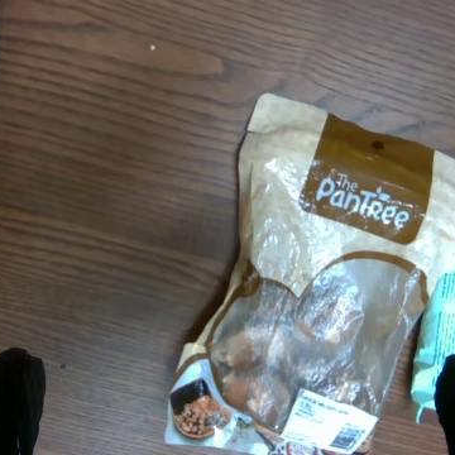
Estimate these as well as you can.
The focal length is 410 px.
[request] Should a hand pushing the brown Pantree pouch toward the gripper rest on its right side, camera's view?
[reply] yes
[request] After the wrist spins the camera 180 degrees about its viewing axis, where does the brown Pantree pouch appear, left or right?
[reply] left
